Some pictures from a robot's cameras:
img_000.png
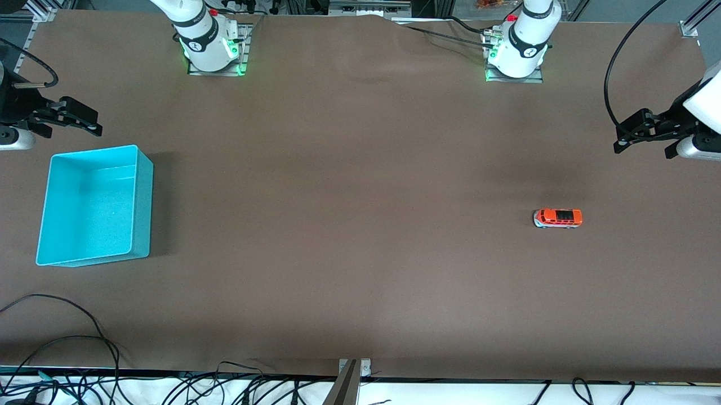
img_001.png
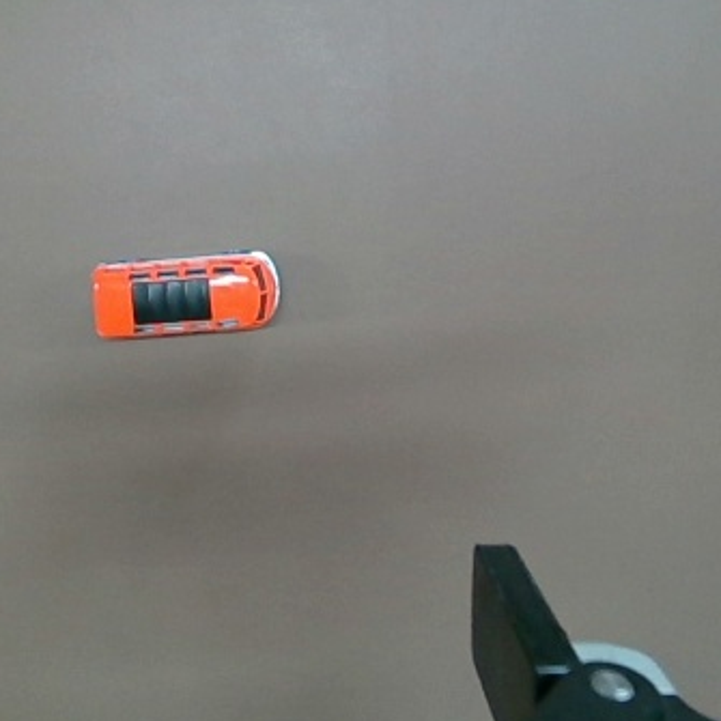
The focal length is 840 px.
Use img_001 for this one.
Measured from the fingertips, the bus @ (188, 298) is 38.2 centimeters away.
